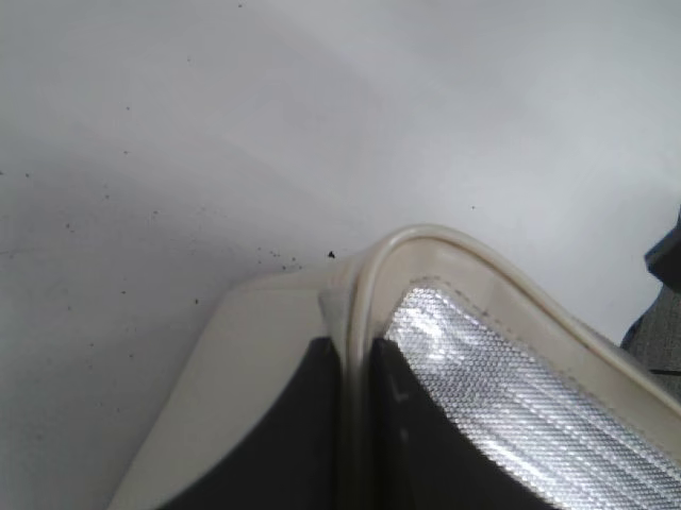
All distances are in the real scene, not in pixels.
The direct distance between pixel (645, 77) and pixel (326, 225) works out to 0.268 m.
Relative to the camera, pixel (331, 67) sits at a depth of 0.278 m.
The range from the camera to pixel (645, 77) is 0.371 m.
